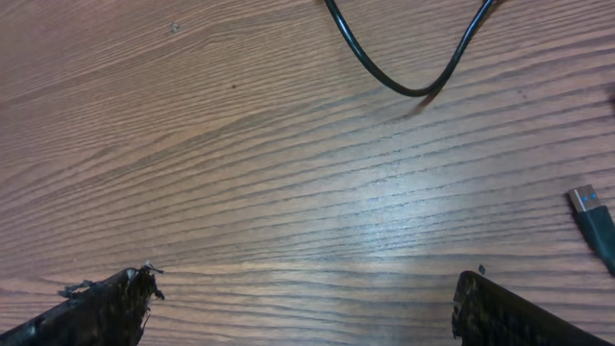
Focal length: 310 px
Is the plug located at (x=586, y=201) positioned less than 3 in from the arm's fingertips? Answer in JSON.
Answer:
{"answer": false}
